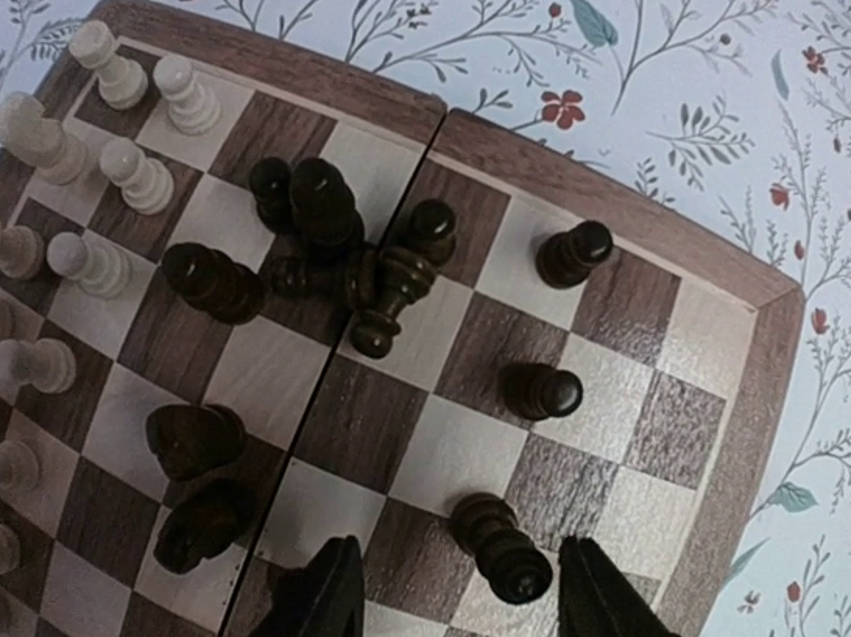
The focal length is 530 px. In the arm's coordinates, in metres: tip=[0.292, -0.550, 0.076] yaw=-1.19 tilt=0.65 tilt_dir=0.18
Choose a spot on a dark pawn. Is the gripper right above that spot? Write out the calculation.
Dark pawn: at (518, 572)
Where the gripper would land: (437, 515)
Offset right in the image ≈ 0.011 m
Offset up in the image ≈ -0.001 m
Image right, in the arm's axes = (cos(yaw), sin(yaw)) = (cos(-1.19), sin(-1.19)) = (0.372, -0.928)
Image up, in the arm's axes = (-sin(yaw), cos(yaw)) = (0.928, 0.372)
Move = offset right × image right + offset up × image up = 0.011 × (0.372, -0.928) + (-0.001) × (0.928, 0.372) = (0.003, -0.011) m
Goal = tip + move = (0.292, -0.550) + (0.003, -0.011) = (0.295, -0.561) m
Distance to move = √(0.003² + (-0.011)²) = 0.011 m
Lined up (within 0.02 m)? 0.011 < 0.02, so yes
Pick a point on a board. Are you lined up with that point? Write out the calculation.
Board: at (677, 335)
Where the gripper would land: (437, 515)
Offset right in the image ≈ 0.074 m
Offset up in the image ≈ 0.050 m
Image right, in the arm's axes = (cos(yaw), sin(yaw)) = (cos(-1.19), sin(-1.19)) = (0.372, -0.928)
Image up, in the arm's axes = (-sin(yaw), cos(yaw)) = (0.928, 0.372)
Move = offset right × image right + offset up × image up = 0.074 × (0.372, -0.928) + 0.050 × (0.928, 0.372) = (0.074, -0.050) m
Goal = tip + move = (0.292, -0.550) + (0.074, -0.050) = (0.366, -0.600) m
Distance to move = √(0.074² + (-0.050)²) = 0.089 m
Lined up (within 0.02 m)? 0.089 ≥ 0.02, so no
